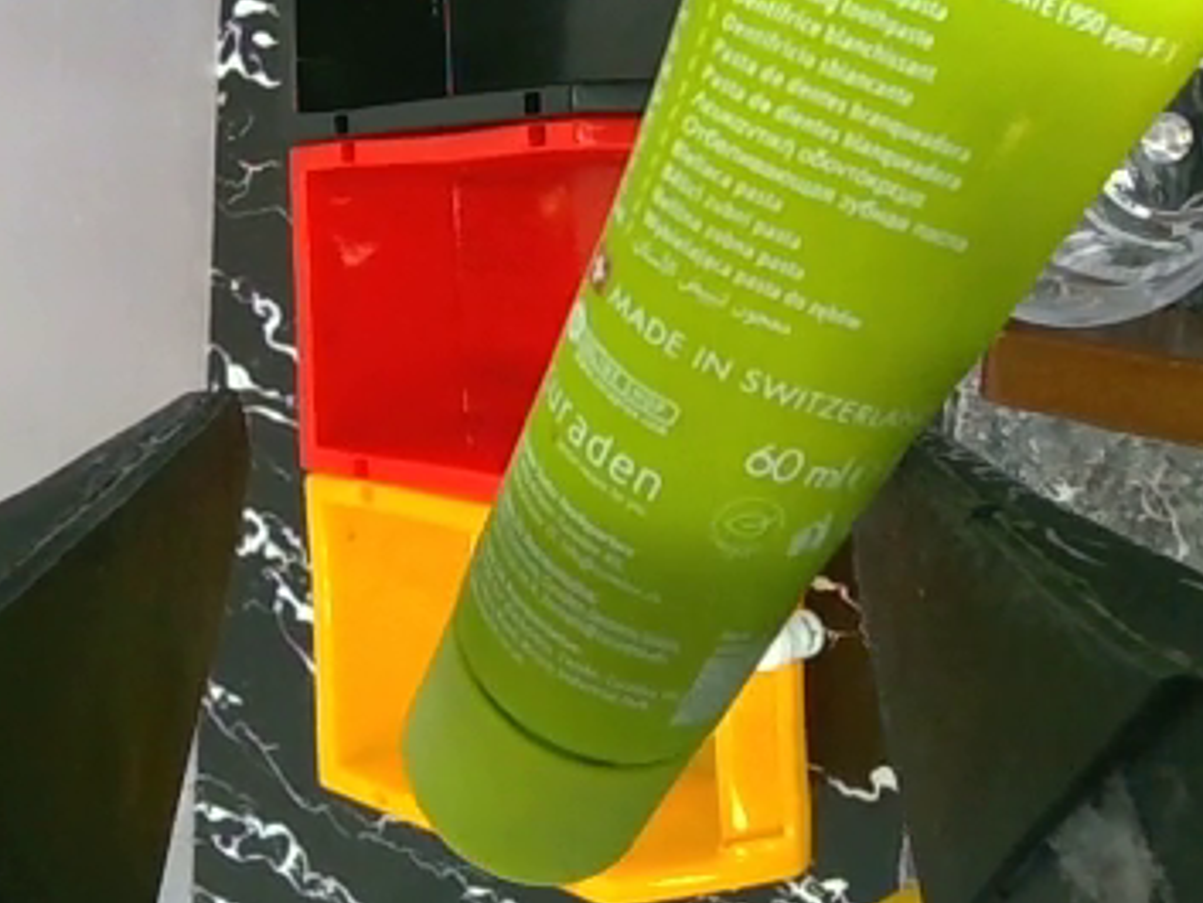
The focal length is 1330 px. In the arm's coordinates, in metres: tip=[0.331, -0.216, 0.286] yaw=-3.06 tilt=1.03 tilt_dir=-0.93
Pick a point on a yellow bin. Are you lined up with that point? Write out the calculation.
Yellow bin: pixel (390, 546)
Spot straight below the gripper: (1132, 321)
Gap right in the image: about -0.283 m
Gap up in the image: about -0.110 m
Image right, in the arm's axes = (cos(yaw), sin(yaw)) = (cos(-3.06), sin(-3.06)) = (-0.997, -0.082)
Image up, in the arm's axes = (-sin(yaw), cos(yaw)) = (0.082, -0.997)
Move = gap right * image right + gap up * image up = -0.283 * (-0.997, -0.082) + (-0.110) * (0.082, -0.997) = (0.273, 0.133) m
New position = tip + move = (0.331, -0.216) + (0.273, 0.133) = (0.604, -0.083) m
Distance to move = sqrt(0.273^2 + 0.133^2) = 0.304 m
Lined up (within 0.02 m)? 0.304 >= 0.02, so no
